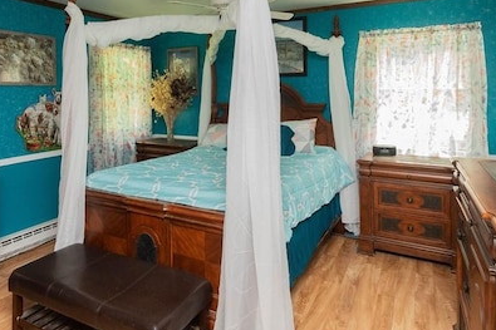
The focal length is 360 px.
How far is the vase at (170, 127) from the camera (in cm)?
464.1
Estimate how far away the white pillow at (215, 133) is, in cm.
418.8
